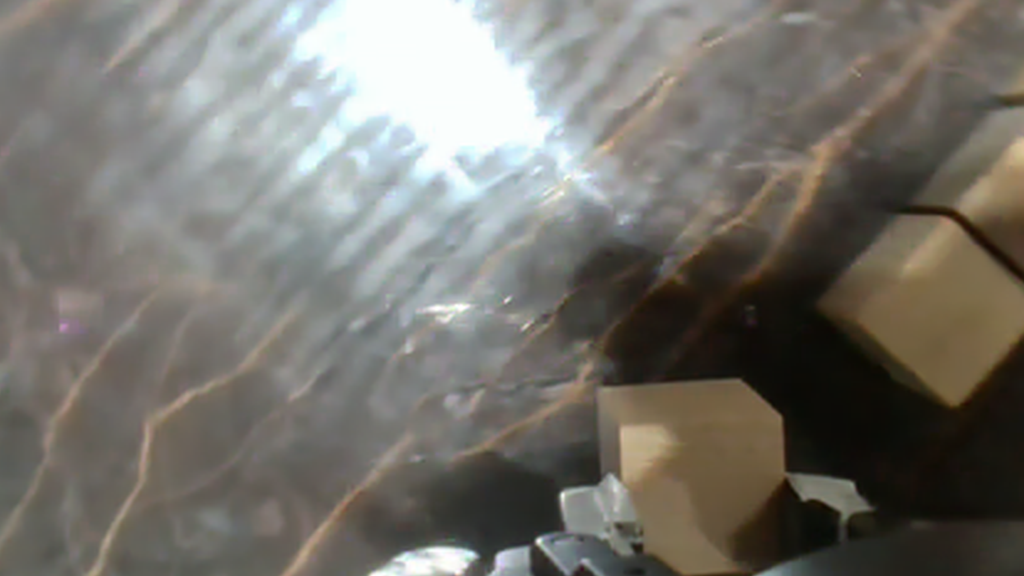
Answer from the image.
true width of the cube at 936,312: 3.8 centimetres
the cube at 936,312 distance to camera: 23.9 centimetres
